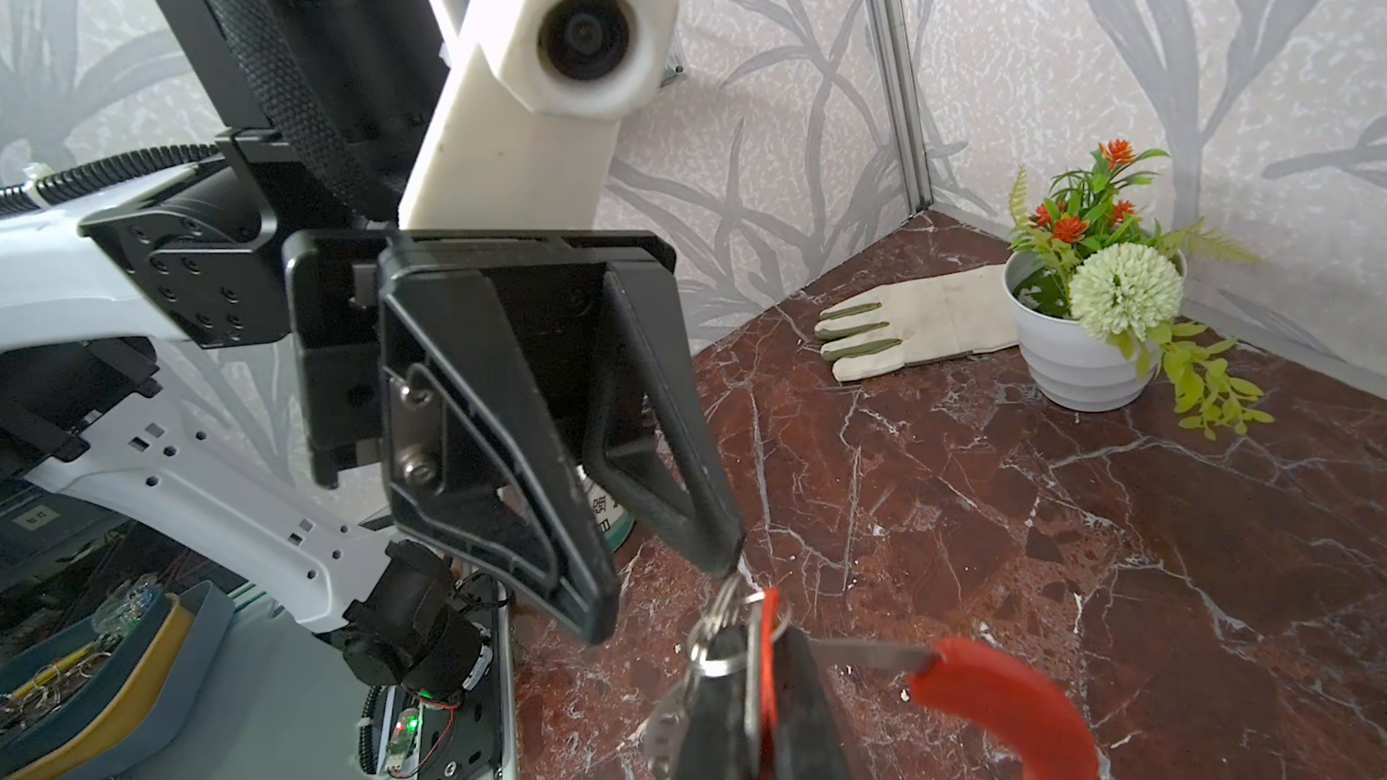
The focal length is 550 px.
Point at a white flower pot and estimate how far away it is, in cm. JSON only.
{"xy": [1081, 373], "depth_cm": 45.9}
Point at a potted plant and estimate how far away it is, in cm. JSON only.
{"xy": [1093, 274], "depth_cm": 38.4}
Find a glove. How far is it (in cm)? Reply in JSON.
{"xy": [917, 321], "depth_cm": 64.9}
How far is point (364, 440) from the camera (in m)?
0.150
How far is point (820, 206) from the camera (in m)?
0.854
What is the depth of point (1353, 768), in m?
0.292
